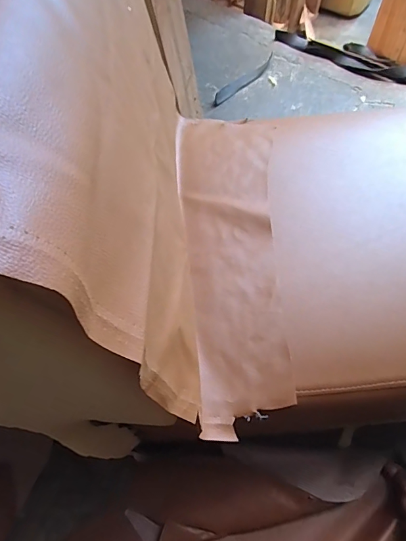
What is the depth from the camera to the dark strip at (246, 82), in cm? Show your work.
Edges: (213, 103), (270, 61)
True size across the view ≈ 16.7 cm
Size in pixels = √((270 − 213)² + (103 − 61)²) = 71 px
Focal length ≈ 400 px
Depth = focal length × true size ÷ size in pixels = 400 × 16.7 ÷ 71 = 94.1 cm
